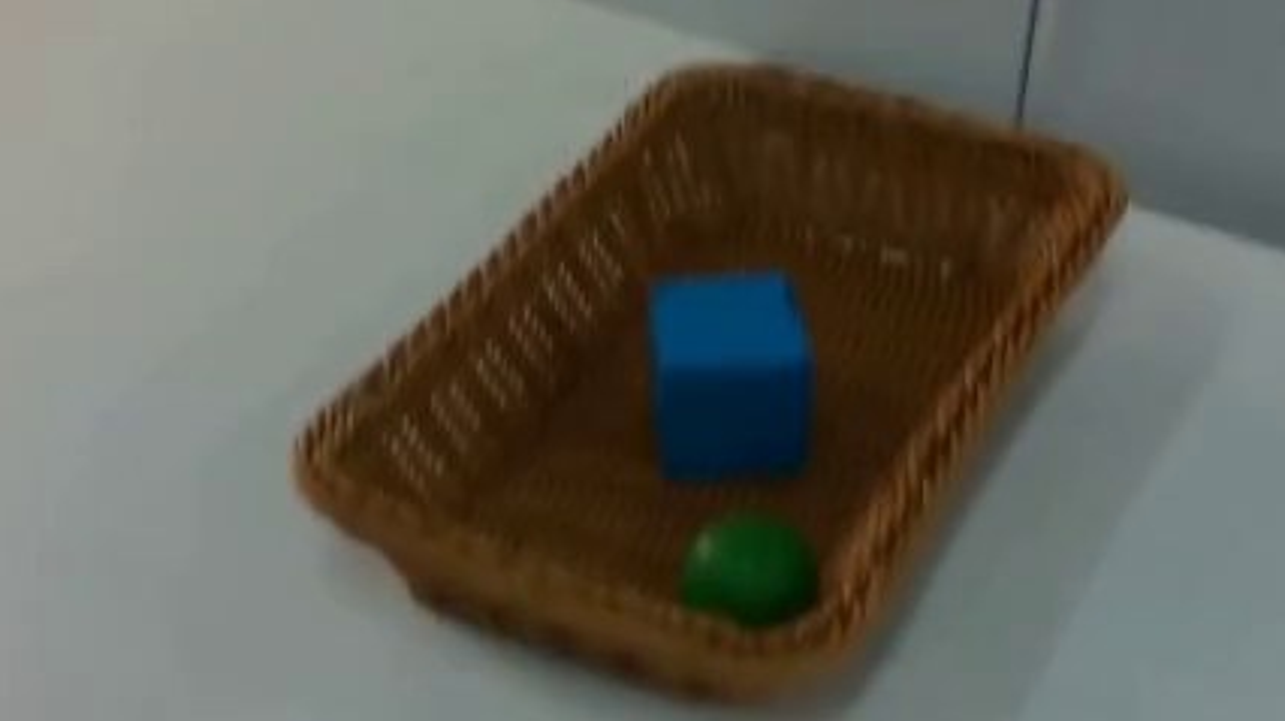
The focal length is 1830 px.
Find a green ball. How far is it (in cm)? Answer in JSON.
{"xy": [749, 565], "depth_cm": 55.5}
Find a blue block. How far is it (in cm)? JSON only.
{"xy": [728, 333], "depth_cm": 61.0}
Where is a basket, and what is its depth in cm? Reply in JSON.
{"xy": [487, 454], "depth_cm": 64.8}
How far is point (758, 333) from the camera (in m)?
0.610
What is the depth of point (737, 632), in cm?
52.4
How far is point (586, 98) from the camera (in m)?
0.856
